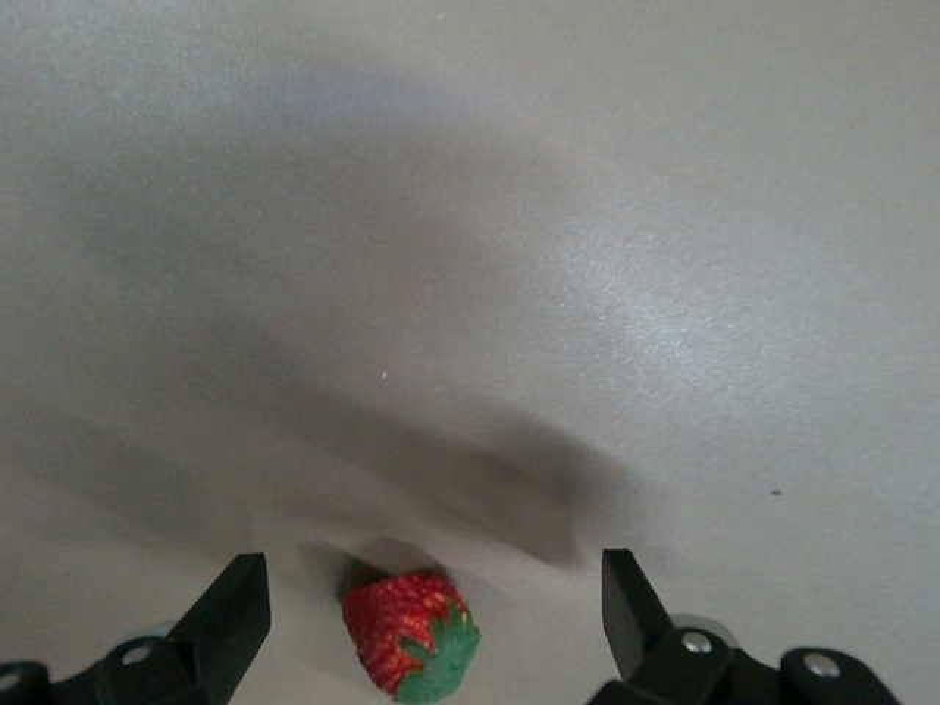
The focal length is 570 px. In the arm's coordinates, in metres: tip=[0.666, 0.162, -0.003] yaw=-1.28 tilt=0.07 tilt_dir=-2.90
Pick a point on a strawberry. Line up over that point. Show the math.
Strawberry: pixel (410, 633)
Going straight down, the gripper lands at: (436, 561)
Error right in the picture ≈ -0.005 m
Error up in the picture ≈ -0.006 m
Picture right, in the arm's axes = (cos(yaw), sin(yaw)) = (cos(-1.28), sin(-1.28)) = (0.287, -0.958)
Picture up, in the arm's axes = (-sin(yaw), cos(yaw)) = (0.958, 0.287)
Move = error right × picture right + error up × picture up = -0.005 × (0.287, -0.958) + (-0.006) × (0.958, 0.287) = (-0.007, 0.003) m
New position = tip + move = (0.666, 0.162) + (-0.007, 0.003) = (0.659, 0.165) m
Length of the move = √((-0.007)² + 0.003²) = 0.008 m
Lined up already (within 0.02 m)? 0.008 < 0.02, so yes
